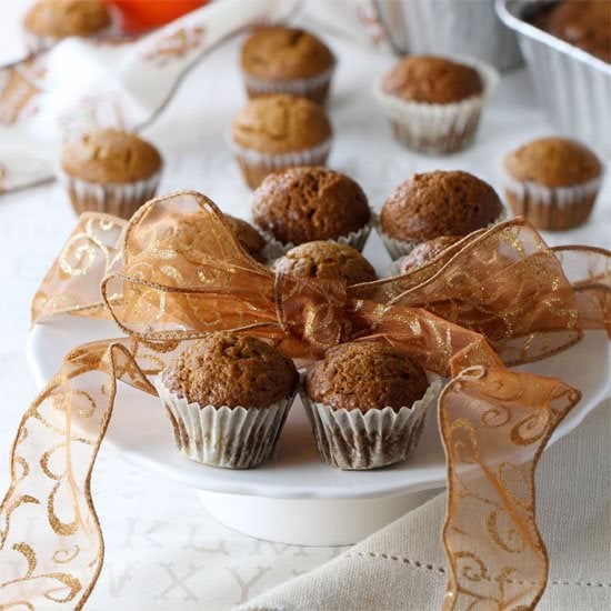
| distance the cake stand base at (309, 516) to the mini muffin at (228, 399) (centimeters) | 6 |
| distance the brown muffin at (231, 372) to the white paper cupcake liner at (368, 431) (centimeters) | 5 |
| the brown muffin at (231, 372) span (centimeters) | 5 |
